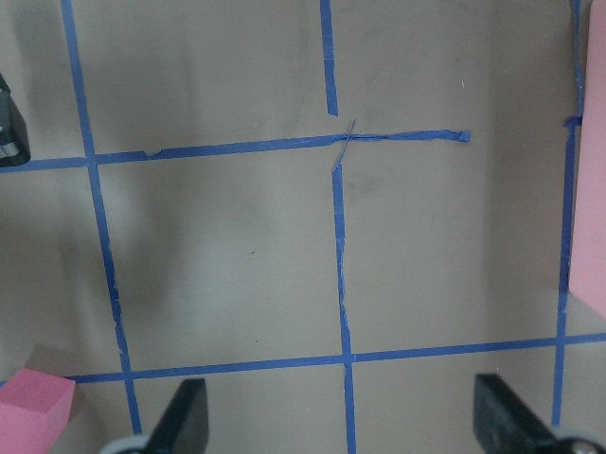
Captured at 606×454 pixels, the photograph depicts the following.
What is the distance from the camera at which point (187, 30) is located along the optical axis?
0.414 m

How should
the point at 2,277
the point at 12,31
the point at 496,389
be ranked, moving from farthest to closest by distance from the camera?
the point at 2,277 → the point at 12,31 → the point at 496,389

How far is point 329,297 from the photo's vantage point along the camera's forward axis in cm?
47.2

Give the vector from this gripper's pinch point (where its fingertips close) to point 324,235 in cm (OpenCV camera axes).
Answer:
(0.9, -5.1, 29.7)

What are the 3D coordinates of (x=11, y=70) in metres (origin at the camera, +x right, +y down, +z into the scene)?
(-0.280, -0.152, 0.418)

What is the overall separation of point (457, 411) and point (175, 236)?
1.219 ft

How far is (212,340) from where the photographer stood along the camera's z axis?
1.574ft

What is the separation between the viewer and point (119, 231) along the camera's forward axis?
1.486 feet

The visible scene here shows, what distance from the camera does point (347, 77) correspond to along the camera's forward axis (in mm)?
425

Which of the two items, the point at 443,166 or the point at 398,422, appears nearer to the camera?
the point at 443,166

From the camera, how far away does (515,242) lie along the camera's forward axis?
1.514 feet

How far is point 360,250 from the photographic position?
46.1 cm

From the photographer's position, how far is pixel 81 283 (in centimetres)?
46.4

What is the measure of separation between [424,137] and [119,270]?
0.342 metres

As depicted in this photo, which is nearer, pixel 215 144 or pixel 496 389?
pixel 496 389

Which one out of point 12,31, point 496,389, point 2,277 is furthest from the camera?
point 2,277

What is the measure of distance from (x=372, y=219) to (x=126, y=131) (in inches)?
10.29

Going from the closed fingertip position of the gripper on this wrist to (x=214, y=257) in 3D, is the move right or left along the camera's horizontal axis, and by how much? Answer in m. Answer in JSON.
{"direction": "left", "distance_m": 0.106}

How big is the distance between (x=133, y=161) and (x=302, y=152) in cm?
16.8

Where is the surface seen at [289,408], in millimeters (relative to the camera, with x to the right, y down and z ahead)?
(-17, 204, 498)

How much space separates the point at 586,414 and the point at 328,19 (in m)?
0.521

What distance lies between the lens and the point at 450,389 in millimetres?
496

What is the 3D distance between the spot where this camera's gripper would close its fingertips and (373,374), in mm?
353

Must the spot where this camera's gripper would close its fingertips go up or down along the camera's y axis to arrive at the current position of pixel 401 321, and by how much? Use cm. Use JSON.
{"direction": "down", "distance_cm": 4.3}

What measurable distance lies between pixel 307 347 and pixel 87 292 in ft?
0.794

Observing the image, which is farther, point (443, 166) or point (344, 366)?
point (344, 366)

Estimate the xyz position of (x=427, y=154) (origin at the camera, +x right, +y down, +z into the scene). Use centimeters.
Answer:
(12.4, -7.4, 44.1)
